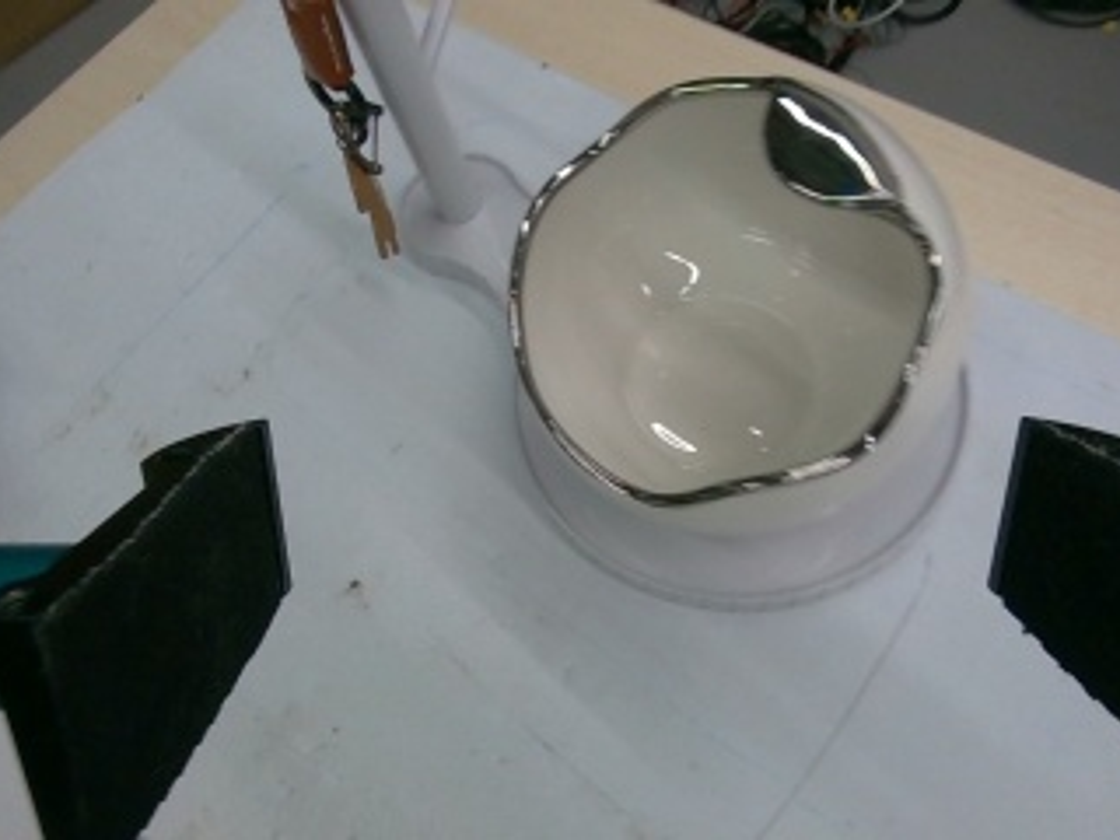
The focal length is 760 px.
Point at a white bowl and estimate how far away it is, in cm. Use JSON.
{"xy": [740, 281], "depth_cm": 28.5}
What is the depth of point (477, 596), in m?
0.285
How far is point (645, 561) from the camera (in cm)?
26.8
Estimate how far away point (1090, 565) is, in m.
0.080
